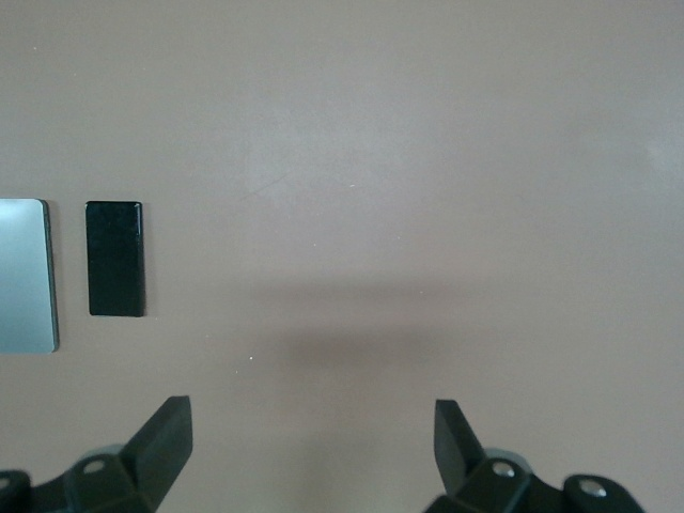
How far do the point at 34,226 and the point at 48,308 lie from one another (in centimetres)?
11.2

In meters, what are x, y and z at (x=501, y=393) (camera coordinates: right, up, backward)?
(0.228, -0.197, -0.597)

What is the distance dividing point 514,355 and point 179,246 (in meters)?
0.496

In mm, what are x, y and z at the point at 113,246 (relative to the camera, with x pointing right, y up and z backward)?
(-311, 16, -553)

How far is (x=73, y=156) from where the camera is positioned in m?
0.544

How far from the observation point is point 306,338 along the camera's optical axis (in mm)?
581

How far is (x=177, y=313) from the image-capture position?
57.3 cm

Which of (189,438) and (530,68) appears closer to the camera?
(189,438)

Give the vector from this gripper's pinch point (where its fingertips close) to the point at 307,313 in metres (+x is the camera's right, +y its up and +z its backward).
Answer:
(-0.041, -0.018, -0.413)

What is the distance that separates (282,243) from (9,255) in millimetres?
365

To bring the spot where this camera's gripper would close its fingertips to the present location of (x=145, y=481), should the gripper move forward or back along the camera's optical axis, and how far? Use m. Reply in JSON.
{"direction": "back", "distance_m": 0.045}

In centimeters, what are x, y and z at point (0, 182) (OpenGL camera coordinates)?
(-45.7, 10.1, -54.4)

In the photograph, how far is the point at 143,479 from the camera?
0.386 feet

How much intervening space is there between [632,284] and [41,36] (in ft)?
2.828

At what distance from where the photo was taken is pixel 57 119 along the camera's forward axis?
21.16 inches

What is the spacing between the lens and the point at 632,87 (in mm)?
550

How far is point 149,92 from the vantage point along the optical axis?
537 millimetres

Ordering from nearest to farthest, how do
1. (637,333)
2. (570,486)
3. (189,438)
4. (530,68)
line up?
(570,486) < (189,438) < (530,68) < (637,333)

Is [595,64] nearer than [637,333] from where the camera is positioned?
Yes

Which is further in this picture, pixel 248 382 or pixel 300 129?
pixel 248 382

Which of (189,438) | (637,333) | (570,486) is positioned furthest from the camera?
(637,333)

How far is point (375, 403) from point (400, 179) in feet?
1.049

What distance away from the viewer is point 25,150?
54.1 centimetres

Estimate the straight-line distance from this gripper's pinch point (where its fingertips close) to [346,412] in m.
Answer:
0.461

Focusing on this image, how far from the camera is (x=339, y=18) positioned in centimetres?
53.2

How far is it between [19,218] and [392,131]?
0.507 meters

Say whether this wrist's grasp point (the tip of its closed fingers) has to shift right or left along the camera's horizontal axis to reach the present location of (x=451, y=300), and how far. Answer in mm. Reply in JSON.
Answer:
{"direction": "right", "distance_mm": 161}
